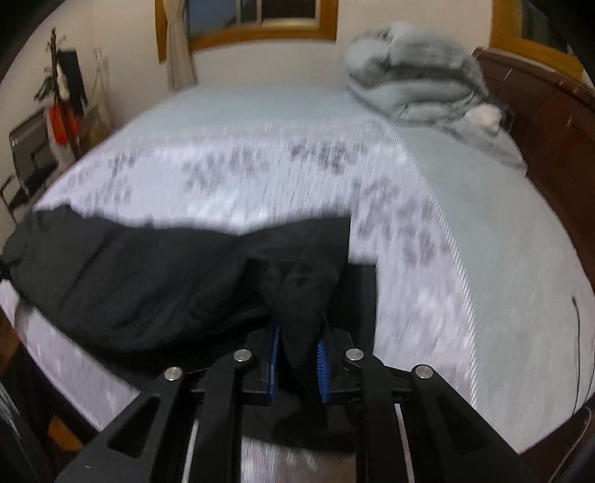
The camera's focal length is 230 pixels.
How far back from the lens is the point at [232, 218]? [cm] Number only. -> 34.0
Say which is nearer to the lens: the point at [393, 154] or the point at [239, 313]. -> point at [239, 313]
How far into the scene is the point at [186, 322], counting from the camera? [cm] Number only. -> 16.5
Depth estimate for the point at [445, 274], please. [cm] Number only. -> 26.5
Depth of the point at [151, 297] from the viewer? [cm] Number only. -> 17.8
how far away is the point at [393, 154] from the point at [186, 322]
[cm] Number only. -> 56.3
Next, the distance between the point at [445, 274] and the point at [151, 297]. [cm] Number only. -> 34.8
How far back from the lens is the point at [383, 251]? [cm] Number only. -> 29.2
